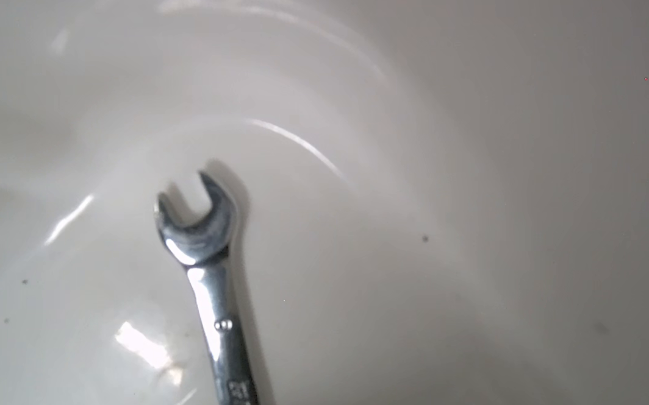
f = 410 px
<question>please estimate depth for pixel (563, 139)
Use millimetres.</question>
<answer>84mm</answer>
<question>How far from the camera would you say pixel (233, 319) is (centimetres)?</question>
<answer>8.1cm</answer>
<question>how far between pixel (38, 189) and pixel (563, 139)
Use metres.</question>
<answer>0.100m</answer>
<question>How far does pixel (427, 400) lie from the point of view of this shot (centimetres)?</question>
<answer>8.8cm</answer>
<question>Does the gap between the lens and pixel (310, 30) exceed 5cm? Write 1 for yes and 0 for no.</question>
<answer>1</answer>
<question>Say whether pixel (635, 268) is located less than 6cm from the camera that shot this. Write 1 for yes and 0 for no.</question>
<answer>0</answer>
